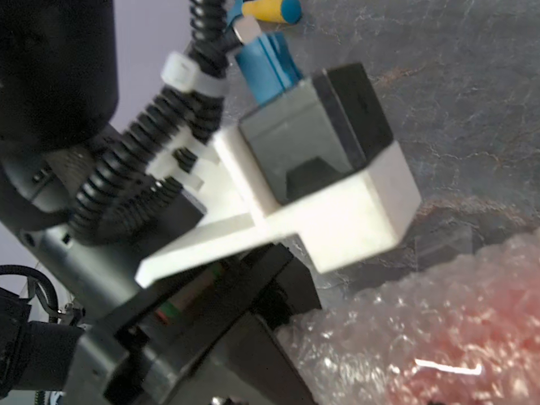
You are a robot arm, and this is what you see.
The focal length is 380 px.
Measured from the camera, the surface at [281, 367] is 137 mm away.
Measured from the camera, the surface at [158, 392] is 123 mm away.
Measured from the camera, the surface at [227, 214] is 134 mm away.
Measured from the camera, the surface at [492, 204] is 193 mm away.
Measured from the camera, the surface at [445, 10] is 265 mm away.
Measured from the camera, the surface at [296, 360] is 146 mm away.
